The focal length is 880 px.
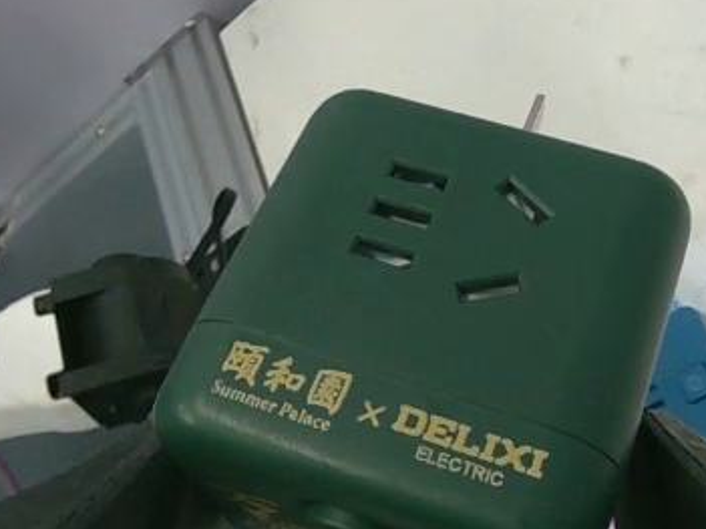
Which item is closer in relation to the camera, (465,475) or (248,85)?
(465,475)

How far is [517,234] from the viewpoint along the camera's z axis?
10.8cm

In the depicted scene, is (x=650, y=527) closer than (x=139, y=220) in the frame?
Yes

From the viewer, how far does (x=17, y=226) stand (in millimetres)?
791

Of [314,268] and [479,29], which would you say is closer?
[314,268]

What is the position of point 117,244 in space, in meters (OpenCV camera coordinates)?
(-0.180, -0.015, 0.697)

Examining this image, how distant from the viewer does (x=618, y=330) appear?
4.01 inches

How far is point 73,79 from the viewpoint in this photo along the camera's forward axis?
72.1cm

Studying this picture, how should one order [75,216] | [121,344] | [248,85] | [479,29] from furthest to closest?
[75,216] → [248,85] → [479,29] → [121,344]

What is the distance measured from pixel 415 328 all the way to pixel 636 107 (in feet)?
1.284

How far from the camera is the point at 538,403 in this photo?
9.7cm

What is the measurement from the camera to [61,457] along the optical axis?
687mm

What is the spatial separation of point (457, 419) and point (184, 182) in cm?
58.6

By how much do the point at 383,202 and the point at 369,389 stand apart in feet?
0.085

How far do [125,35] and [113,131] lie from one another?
0.259 feet

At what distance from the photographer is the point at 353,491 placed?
0.096 m

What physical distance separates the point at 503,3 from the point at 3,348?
340 mm

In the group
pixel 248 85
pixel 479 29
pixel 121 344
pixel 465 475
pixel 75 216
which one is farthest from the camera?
pixel 75 216

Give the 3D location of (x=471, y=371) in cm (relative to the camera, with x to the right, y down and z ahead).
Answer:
(1.4, 1.2, 10.0)

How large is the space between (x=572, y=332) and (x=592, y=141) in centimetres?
38.7

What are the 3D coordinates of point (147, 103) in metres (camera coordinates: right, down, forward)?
(-0.158, -0.125, 0.709)

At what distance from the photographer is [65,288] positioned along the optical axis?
1.522 ft

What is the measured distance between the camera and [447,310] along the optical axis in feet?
0.341
